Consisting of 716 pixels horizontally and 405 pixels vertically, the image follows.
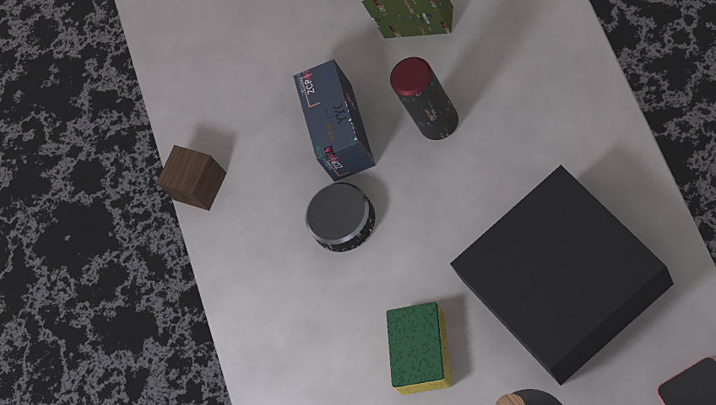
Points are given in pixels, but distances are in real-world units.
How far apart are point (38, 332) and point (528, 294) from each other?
1253mm

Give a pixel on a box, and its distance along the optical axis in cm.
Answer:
(562, 274), 189.3 cm

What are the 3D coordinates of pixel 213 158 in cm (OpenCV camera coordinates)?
(-18.9, -5.8, 212.8)

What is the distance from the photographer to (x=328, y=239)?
2.039m

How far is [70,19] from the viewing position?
3147 mm

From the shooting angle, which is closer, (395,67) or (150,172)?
(395,67)

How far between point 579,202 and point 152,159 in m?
1.214

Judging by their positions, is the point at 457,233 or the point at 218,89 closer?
the point at 457,233

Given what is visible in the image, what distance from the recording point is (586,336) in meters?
1.854

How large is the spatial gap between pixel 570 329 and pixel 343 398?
11.90 inches

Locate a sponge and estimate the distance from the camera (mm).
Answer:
[418, 348], 1939 mm

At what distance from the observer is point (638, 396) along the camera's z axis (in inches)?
73.56

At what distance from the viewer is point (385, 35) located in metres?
2.165

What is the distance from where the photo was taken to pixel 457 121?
2.079m

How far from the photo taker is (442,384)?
6.343ft

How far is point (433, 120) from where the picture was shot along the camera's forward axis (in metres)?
2.035

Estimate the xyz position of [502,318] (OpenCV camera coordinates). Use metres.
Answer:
(0.168, 0.135, 1.895)

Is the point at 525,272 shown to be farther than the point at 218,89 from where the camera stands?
No
